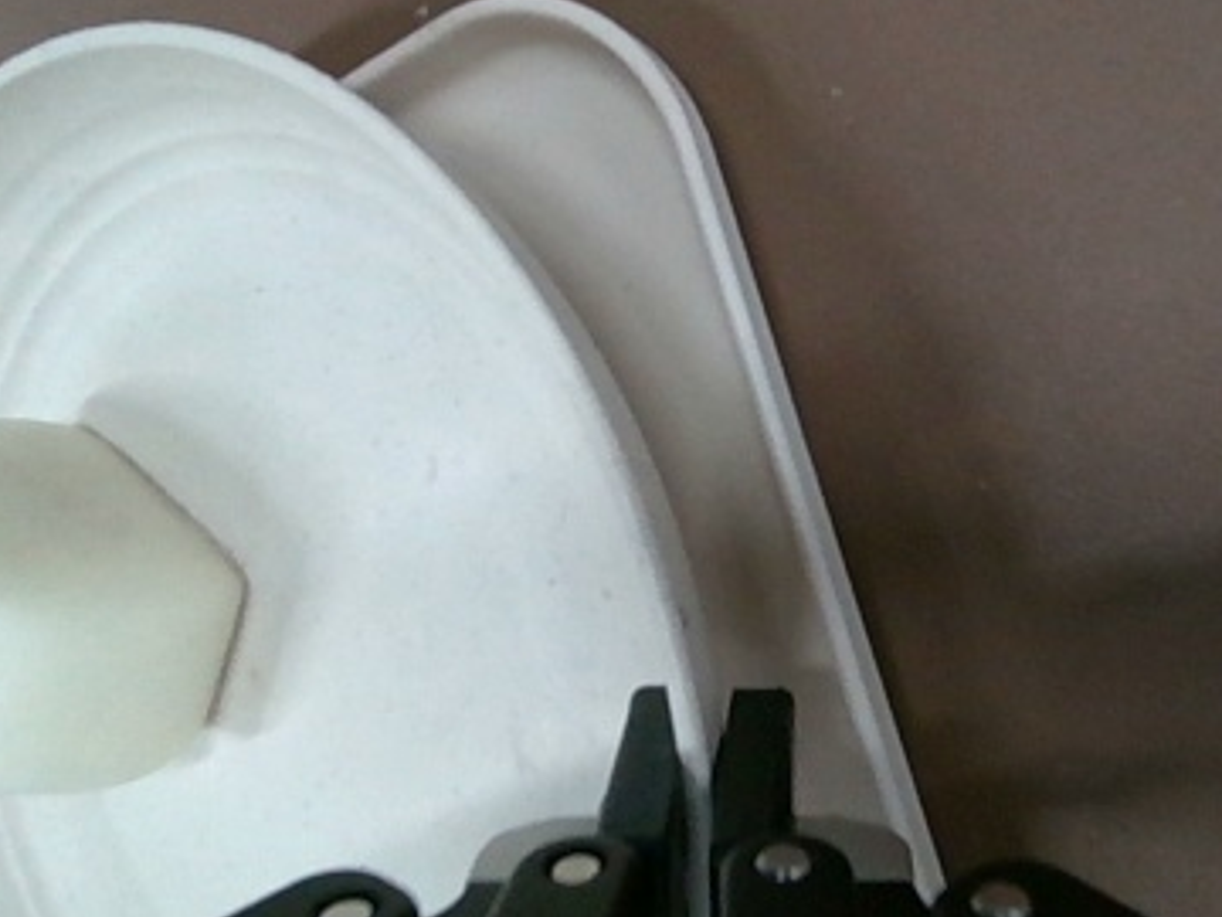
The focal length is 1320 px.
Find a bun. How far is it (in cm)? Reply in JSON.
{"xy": [28, 602], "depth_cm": 17.8}
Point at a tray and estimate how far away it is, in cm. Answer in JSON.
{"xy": [724, 280], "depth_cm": 17.5}
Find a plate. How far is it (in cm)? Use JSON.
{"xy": [354, 450], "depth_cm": 19.1}
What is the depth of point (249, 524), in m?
0.201
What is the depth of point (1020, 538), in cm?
16.4
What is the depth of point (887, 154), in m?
0.172
